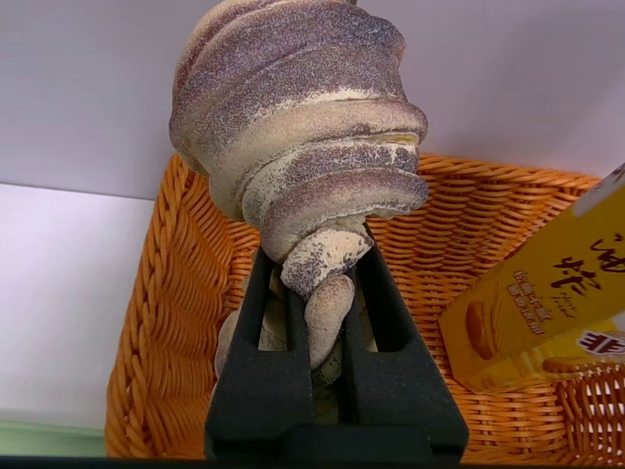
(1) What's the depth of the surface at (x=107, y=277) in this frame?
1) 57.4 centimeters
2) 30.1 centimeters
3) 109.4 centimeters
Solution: 2
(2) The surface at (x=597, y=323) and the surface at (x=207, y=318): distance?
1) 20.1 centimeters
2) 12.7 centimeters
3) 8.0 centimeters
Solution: 1
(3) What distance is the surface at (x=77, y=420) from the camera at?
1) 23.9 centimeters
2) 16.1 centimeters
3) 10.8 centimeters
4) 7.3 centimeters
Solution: 1
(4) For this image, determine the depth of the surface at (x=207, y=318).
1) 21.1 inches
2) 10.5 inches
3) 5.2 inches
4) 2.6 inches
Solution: 2
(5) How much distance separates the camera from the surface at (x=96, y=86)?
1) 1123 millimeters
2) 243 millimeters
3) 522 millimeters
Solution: 2
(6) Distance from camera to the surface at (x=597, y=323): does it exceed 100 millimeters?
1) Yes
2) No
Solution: 1
